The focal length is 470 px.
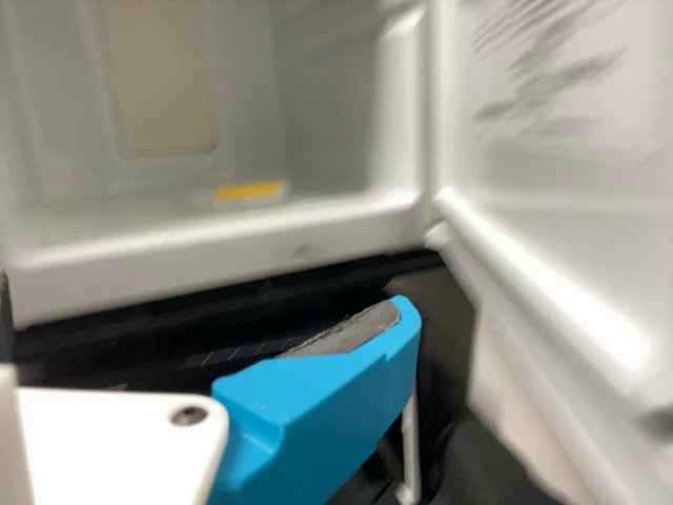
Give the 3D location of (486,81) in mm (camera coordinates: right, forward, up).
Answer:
(90, 285, 102)

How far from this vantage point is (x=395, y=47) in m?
0.35

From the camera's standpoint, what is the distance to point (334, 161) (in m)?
0.45

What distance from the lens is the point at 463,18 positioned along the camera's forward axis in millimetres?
302

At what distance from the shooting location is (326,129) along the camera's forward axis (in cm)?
46.1

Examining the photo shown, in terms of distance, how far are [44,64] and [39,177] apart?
106 mm

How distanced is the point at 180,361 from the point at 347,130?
0.828 ft

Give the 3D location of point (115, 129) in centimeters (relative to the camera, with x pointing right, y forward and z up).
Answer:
(-22.5, 48.5, 12.4)

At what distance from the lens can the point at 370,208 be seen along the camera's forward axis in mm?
336

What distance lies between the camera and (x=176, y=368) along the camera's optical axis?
0.858 ft

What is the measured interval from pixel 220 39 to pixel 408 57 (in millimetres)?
258

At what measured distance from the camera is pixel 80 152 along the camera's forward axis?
0.48 meters

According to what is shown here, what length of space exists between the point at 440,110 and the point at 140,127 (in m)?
0.32

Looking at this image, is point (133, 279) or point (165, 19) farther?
point (165, 19)

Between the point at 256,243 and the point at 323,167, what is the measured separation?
201mm

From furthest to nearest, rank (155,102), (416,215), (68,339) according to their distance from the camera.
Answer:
(155,102), (416,215), (68,339)

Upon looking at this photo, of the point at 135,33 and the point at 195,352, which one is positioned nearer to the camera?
the point at 195,352

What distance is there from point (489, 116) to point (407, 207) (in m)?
0.09

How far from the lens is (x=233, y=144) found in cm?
53.4

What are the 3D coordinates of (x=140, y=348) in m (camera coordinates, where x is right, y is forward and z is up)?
(-0.107, 0.261, -0.053)

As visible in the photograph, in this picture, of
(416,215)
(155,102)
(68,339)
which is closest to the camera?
(68,339)

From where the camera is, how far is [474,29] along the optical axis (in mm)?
290

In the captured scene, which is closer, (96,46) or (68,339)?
(68,339)
